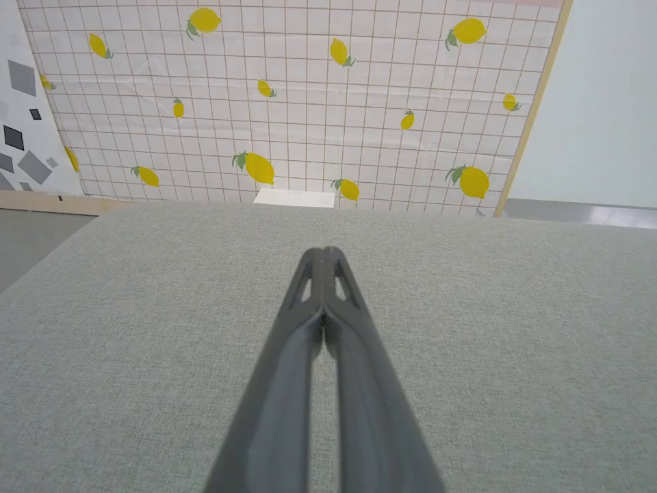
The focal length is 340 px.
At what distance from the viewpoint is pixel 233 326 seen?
264 millimetres

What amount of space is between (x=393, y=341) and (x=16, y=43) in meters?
1.13

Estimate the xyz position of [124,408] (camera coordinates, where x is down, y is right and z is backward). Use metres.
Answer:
(0.104, -0.131, -0.206)

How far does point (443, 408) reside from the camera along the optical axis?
21.6 cm

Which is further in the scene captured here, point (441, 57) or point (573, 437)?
point (441, 57)

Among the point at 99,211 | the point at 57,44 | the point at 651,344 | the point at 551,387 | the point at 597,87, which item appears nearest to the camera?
the point at 551,387

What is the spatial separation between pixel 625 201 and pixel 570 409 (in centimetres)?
124.8

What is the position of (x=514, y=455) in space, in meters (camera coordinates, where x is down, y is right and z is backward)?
(0.119, 0.106, -0.196)

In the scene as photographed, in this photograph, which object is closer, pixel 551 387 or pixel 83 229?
pixel 551 387

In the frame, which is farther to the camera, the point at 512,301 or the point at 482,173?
the point at 482,173

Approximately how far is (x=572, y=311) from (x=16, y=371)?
1.442 ft

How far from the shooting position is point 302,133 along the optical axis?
0.87 m

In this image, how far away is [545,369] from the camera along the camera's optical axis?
0.24m

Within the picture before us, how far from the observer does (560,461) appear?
19.3 centimetres

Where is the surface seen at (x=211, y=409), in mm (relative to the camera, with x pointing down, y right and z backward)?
(103, -74, -208)

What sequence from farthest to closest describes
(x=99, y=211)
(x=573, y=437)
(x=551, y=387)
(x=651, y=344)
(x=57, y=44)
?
(x=99, y=211), (x=57, y=44), (x=651, y=344), (x=551, y=387), (x=573, y=437)

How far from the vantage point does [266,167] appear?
3.037 feet

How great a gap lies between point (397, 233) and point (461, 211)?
63.6cm

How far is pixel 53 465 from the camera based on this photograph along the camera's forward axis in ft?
0.58

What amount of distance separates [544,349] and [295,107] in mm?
754

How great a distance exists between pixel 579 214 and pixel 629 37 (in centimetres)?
51.8

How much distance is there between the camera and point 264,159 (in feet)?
3.00

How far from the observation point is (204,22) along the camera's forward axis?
725mm
